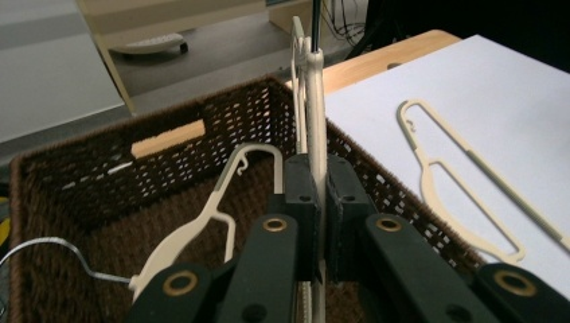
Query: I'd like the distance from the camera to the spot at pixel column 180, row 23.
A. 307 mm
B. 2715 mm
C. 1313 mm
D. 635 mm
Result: C.
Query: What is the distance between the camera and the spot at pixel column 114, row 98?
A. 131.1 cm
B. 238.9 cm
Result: A.
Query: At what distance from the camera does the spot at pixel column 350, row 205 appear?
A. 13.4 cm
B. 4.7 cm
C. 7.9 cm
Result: C.
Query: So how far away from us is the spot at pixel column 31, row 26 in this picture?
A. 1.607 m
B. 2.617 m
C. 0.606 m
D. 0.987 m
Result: D.
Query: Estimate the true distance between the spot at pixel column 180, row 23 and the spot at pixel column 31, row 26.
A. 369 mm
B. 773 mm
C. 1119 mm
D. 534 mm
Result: D.
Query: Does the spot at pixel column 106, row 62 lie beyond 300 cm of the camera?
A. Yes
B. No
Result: B.
